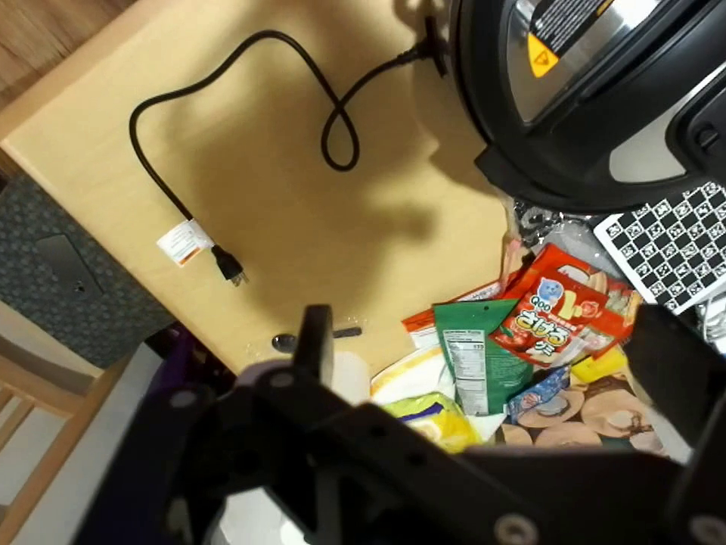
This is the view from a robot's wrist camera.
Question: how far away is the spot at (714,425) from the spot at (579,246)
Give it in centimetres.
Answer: Around 66.9 cm

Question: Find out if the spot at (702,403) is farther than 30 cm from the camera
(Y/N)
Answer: N

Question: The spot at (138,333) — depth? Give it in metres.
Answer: Around 1.196 m

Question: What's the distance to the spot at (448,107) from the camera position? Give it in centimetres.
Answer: Around 65.6 cm

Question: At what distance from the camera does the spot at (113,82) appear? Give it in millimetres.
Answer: Around 652 mm

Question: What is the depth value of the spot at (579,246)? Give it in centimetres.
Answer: Around 72.0 cm

